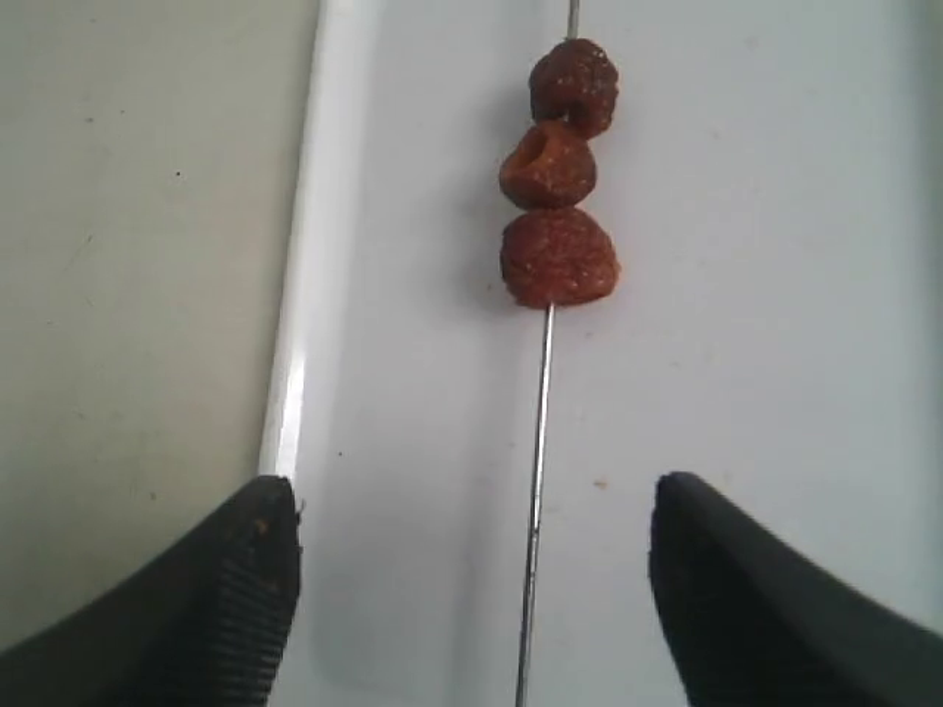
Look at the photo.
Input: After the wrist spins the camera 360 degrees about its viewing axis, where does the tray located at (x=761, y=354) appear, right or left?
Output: right
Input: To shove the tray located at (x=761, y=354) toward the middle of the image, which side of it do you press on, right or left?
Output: right
